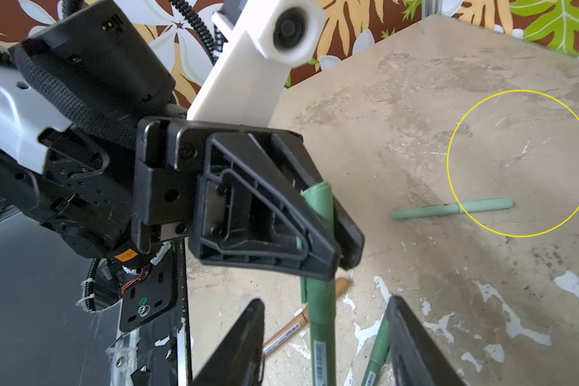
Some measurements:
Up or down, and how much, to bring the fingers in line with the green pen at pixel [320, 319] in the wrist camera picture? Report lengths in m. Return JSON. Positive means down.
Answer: {"down_m": 0.025}
